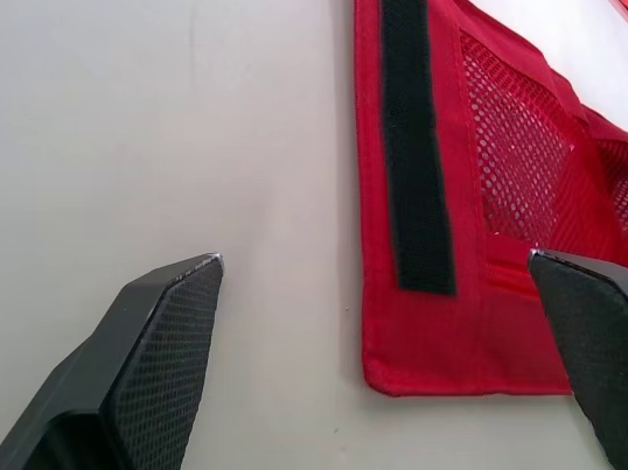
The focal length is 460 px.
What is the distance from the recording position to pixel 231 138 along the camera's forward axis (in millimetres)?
115

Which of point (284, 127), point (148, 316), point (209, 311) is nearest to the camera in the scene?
point (148, 316)

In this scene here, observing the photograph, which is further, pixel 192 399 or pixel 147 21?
pixel 147 21

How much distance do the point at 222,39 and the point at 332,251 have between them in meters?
0.065

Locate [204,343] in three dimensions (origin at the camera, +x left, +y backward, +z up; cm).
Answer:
(2.1, -9.1, -2.1)

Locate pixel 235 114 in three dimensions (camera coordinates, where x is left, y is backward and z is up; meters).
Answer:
(0.020, -0.118, 0.031)

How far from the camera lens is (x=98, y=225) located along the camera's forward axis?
93 millimetres

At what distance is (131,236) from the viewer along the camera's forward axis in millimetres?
96

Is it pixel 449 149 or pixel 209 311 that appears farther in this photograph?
pixel 449 149

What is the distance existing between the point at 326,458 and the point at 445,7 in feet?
0.551

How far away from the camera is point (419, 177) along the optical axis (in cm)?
13.9

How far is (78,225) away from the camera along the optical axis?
91 mm

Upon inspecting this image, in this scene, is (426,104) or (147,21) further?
(426,104)

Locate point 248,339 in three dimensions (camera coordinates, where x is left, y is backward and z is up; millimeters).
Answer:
(14, -102, -23)

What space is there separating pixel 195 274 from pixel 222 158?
35mm

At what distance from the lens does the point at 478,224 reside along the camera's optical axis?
14.6cm

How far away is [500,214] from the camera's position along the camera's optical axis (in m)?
0.159

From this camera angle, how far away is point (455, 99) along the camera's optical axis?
0.161 m

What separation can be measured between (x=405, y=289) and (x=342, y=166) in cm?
4.0

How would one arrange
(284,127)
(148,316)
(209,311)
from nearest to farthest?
1. (148,316)
2. (209,311)
3. (284,127)

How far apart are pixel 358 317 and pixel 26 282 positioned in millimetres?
74

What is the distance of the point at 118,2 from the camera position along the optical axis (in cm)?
11.0
